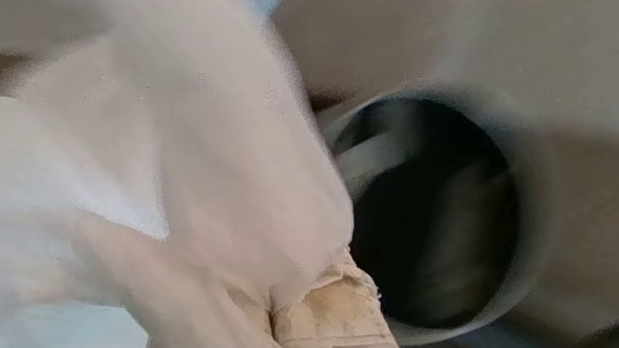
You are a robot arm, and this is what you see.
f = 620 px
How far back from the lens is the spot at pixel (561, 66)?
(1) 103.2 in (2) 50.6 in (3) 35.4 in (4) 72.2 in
(3)

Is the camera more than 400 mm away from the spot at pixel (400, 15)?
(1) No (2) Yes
(2)

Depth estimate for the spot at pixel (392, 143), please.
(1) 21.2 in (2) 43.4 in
(1)

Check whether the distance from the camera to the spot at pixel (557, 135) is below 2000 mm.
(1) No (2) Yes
(2)

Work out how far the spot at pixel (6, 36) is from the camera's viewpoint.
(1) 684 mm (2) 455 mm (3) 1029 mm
(1)

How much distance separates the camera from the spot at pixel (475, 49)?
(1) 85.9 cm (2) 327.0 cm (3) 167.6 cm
(1)

